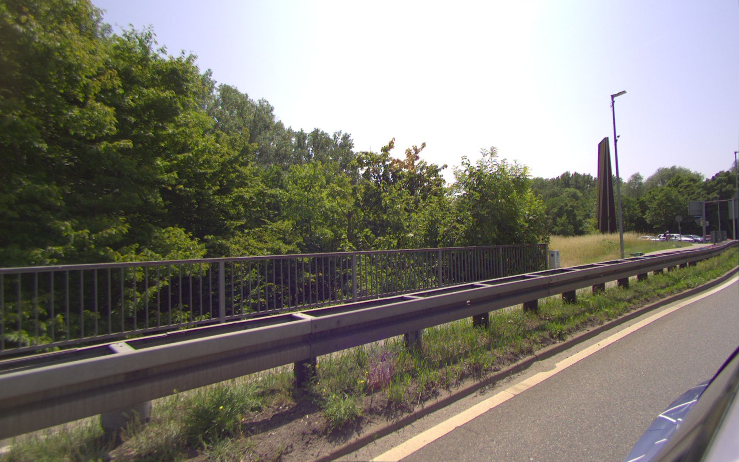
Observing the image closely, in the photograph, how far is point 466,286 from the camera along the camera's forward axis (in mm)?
10259

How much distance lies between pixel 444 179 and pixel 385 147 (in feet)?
8.85

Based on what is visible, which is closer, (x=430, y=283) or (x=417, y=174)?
(x=430, y=283)

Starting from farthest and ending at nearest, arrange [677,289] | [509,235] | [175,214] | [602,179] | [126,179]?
[602,179] > [509,235] > [175,214] > [677,289] > [126,179]

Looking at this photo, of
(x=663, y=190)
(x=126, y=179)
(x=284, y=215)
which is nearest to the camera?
(x=126, y=179)

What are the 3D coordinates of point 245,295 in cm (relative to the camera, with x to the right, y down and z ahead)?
(-352, 197, 1130)

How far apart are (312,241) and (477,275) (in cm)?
601

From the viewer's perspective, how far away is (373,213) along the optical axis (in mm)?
15136

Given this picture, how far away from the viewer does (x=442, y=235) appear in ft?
33.4

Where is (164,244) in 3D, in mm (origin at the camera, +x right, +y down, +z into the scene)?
(-4199, 353, 8003)

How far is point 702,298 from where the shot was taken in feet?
26.5

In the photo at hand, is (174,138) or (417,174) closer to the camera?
(174,138)

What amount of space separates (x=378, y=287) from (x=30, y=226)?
664 centimetres

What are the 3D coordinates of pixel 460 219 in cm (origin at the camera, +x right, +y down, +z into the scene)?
(281, -21, 1124)

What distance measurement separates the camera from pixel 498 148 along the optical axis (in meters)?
11.3

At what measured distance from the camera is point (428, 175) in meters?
15.3

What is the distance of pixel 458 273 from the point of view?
10884mm

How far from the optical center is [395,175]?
52.1ft

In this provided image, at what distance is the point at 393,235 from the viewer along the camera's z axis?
10155 millimetres

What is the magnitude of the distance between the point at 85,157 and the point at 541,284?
25.4ft

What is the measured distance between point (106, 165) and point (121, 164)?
298mm

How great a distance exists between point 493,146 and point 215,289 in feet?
28.7

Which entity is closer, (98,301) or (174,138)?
(98,301)
